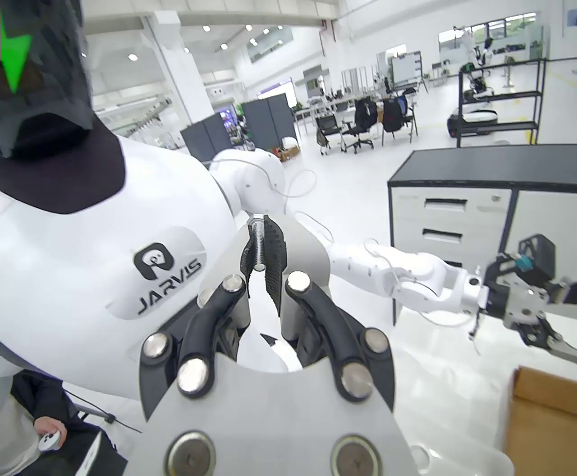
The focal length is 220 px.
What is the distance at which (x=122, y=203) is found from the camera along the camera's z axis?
0.217m

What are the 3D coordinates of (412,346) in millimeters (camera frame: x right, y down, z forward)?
(332, 285, 510)

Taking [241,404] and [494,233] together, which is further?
[494,233]

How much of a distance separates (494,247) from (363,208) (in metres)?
1.639

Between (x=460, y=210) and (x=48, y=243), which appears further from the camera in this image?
(x=460, y=210)

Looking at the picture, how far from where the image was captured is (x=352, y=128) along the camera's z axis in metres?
3.102

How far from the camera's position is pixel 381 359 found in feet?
0.213

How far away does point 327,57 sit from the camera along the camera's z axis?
5438mm

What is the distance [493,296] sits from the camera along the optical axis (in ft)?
1.017

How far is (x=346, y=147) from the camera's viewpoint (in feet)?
11.137

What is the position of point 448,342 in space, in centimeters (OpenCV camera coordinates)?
(41.1, 26.8, 48.6)

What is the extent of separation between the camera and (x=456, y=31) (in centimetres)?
371.7

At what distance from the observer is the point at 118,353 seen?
19.6cm

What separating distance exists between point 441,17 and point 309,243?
21.319ft

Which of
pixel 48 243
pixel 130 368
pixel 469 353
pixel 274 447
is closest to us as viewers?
pixel 274 447

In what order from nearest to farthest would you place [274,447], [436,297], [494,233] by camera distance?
[274,447] → [436,297] → [494,233]

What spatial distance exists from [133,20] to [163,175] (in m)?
5.532

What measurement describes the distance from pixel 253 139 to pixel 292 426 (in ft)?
13.659

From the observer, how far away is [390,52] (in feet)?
14.900

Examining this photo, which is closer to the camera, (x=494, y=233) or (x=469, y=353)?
(x=469, y=353)

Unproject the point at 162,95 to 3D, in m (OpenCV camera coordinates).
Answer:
(-2.653, -3.116, 4.909)

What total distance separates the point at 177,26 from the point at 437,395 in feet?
19.434

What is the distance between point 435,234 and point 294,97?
6.037m
